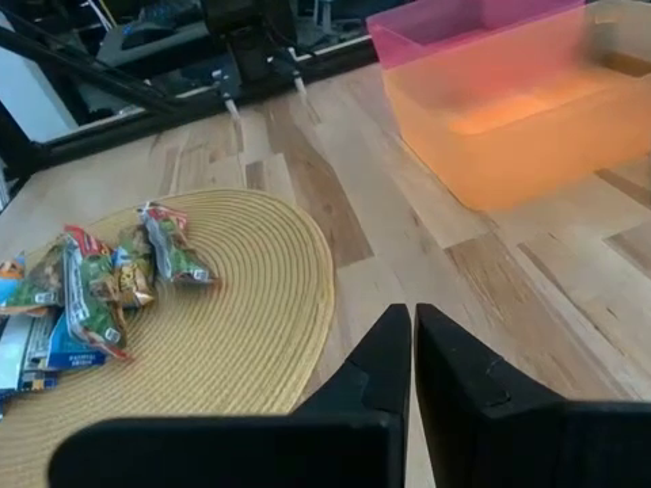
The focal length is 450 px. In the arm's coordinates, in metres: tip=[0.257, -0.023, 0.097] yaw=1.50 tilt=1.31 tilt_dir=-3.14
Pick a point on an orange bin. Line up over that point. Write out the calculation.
Orange bin: pixel (533, 140)
Going straight down, the gripper lands: below the picture
Gap right in the picture ~ 0.078 m
Gap up in the picture ~ 0.205 m
Picture right, in the arm's axes = (cos(yaw), sin(yaw)) = (cos(1.50), sin(1.50)) = (0.071, 0.997)
Picture up, in the arm's axes = (-sin(yaw), cos(yaw)) = (-0.997, 0.071)
Move = gap right * picture right + gap up * picture up = 0.078 * (0.071, 0.997) + 0.205 * (-0.997, 0.071) = (-0.199, 0.092) m
Goal = tip + move = (0.257, -0.023) + (-0.199, 0.092) = (0.058, 0.069) m
Distance to move = sqrt((-0.199)**2 + 0.092**2) = 0.219 m
Lined up before moving (within 0.02 m)? 0.219 >= 0.02, so no
